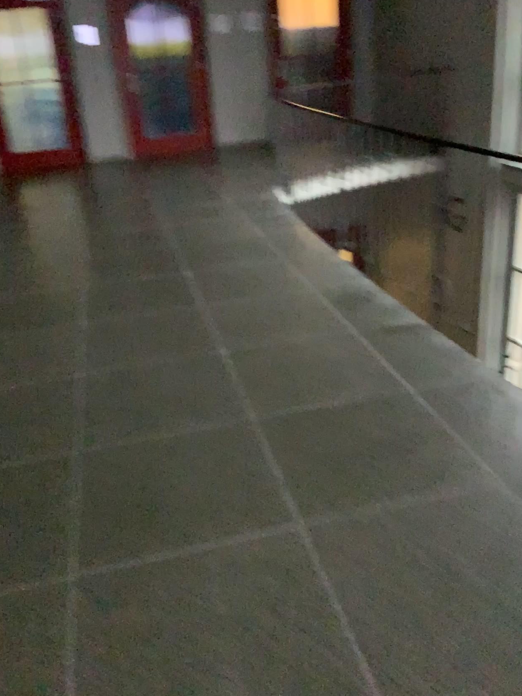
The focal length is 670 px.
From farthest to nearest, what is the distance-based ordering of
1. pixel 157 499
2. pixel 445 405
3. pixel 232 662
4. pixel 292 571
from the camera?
pixel 445 405 > pixel 157 499 > pixel 292 571 > pixel 232 662

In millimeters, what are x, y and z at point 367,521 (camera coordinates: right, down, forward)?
(328, 534, 2081)

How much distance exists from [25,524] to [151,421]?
68cm

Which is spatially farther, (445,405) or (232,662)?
(445,405)

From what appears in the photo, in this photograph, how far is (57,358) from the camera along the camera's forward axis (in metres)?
3.36

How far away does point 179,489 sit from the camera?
7.53ft

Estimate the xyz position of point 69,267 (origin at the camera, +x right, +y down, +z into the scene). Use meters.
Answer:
(-1.35, -0.57, 4.71)

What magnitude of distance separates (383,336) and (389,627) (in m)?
1.82

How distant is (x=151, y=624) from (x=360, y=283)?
107 inches

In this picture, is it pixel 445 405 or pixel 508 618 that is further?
pixel 445 405

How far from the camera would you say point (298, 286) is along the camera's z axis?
4.08m

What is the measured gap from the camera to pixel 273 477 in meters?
2.32

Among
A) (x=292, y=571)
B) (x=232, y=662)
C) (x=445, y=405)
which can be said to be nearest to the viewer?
(x=232, y=662)

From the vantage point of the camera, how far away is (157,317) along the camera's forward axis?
3.75 metres

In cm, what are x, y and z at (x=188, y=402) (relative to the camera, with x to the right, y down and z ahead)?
(-31, 23, 285)

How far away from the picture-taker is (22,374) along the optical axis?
127 inches

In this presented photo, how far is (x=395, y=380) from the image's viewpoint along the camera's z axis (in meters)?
2.92

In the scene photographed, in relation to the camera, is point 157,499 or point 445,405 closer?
point 157,499

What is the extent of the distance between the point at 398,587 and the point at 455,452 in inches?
27.5

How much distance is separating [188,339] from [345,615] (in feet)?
6.34

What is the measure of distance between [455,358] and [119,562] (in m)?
1.78

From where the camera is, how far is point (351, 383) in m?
2.92

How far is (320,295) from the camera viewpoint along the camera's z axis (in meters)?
3.91
